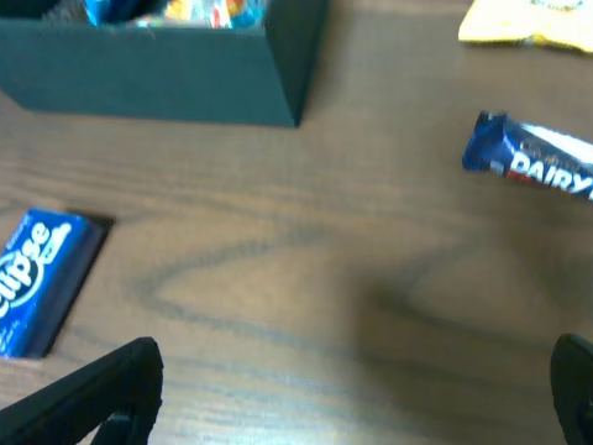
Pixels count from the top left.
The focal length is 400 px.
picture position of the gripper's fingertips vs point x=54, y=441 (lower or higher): higher
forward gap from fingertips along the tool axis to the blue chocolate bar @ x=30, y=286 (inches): 3.9
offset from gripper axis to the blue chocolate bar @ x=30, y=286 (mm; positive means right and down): [-166, 45]
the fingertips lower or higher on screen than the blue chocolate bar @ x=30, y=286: lower
